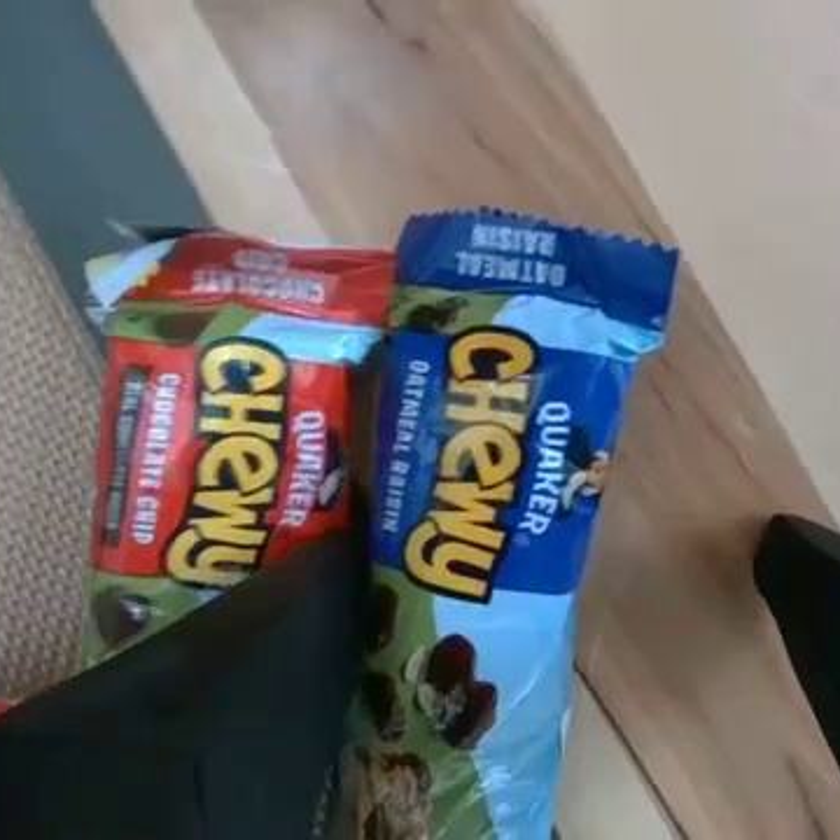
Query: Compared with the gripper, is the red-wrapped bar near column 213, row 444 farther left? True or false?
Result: true
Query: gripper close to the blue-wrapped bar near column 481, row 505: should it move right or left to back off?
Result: right
